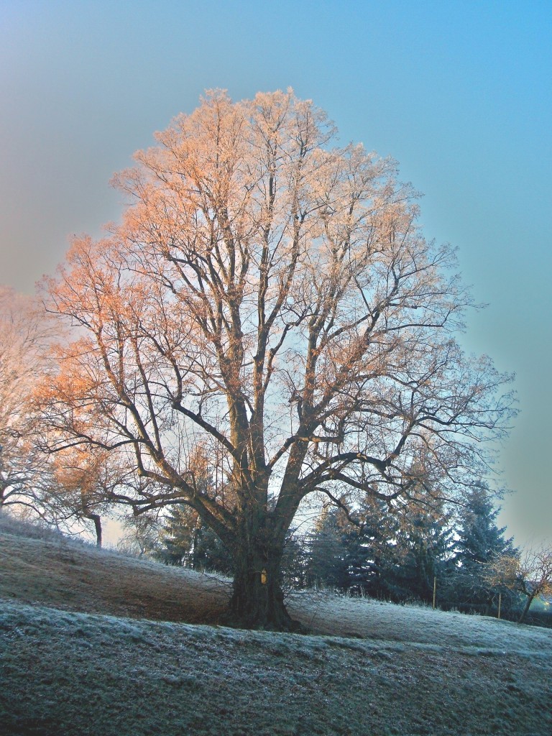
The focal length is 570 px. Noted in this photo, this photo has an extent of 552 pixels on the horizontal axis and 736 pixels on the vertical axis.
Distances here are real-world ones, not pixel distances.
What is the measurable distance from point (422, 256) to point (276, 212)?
3632mm

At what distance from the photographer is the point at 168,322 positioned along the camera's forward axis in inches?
456

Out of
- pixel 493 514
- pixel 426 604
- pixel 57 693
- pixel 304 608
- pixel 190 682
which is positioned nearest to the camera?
pixel 57 693

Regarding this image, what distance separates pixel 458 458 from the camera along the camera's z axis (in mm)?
11734

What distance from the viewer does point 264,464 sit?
1223 centimetres

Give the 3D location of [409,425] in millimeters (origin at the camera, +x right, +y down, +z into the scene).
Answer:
(2685, 1165, 11383)

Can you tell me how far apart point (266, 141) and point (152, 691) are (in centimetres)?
1281

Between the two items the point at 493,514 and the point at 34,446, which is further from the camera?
the point at 493,514

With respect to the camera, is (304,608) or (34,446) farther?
(304,608)

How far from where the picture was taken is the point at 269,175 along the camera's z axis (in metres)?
14.4

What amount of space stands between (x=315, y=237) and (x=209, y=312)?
3319 mm

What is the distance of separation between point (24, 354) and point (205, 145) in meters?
12.2

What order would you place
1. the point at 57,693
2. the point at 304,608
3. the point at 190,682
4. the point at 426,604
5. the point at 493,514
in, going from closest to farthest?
the point at 57,693 < the point at 190,682 < the point at 304,608 < the point at 426,604 < the point at 493,514

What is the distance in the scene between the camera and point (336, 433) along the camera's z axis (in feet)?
37.4

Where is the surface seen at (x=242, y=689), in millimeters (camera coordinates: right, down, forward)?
(-392, 3770, 6625)

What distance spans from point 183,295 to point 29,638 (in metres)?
7.61

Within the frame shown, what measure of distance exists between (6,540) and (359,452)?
9.29m

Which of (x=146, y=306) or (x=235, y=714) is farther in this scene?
(x=146, y=306)

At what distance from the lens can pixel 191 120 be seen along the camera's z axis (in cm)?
1464

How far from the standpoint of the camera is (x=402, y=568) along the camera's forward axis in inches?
1220

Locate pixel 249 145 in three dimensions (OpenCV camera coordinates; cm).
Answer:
(-70, -577, 1466)

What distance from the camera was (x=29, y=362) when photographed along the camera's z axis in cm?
2139

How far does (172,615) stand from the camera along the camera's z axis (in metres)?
11.1
